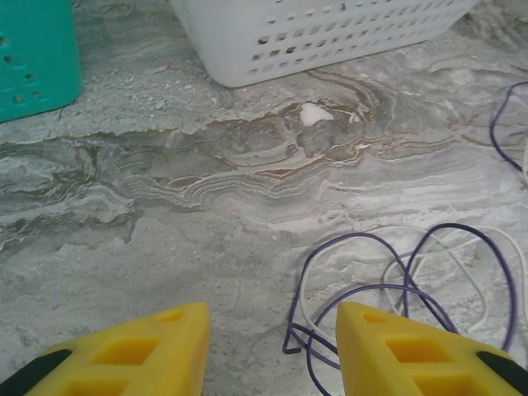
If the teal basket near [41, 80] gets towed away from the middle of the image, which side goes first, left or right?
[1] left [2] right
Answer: [1]
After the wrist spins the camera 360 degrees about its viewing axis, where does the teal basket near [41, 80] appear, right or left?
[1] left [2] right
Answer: [1]
